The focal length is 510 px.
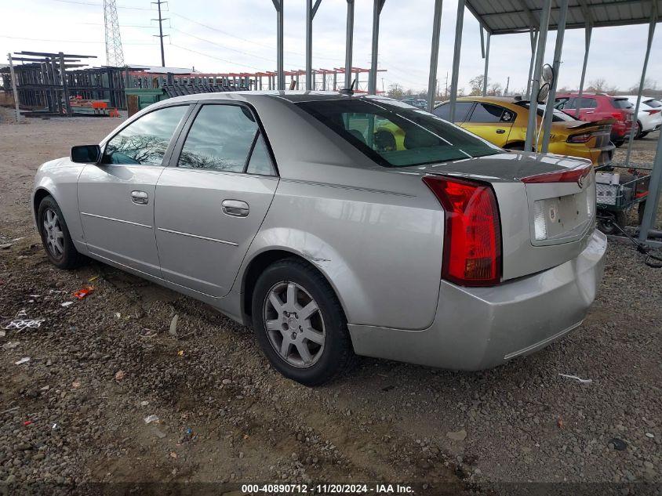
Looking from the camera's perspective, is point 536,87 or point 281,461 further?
point 536,87

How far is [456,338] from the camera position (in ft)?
7.02

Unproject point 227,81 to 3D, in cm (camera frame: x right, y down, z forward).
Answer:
(-527, -847, 2575)

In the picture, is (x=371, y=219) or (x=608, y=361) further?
(x=608, y=361)

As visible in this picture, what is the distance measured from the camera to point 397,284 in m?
2.18

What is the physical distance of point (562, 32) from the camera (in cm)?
626

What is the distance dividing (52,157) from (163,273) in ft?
36.4

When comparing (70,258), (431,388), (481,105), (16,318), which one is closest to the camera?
(431,388)

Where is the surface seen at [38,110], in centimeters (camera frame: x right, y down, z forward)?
(-1946, -912, 3377)

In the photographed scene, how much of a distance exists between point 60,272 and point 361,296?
344 centimetres

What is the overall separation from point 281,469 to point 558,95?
16735 millimetres

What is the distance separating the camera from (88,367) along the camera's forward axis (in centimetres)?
296

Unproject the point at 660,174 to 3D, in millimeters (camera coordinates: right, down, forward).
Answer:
(3375, -756, 5208)

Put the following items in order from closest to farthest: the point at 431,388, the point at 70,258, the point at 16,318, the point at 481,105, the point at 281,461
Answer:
the point at 281,461
the point at 431,388
the point at 16,318
the point at 70,258
the point at 481,105

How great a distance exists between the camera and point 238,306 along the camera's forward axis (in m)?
2.95

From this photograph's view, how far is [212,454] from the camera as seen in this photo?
2.24 metres

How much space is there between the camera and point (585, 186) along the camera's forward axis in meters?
2.58

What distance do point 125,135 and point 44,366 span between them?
1771mm

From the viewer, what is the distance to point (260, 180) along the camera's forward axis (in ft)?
8.90

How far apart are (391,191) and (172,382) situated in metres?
1.63

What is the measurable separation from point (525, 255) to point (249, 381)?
162cm

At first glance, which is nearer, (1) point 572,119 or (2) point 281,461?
(2) point 281,461

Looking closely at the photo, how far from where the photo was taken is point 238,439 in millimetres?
2336
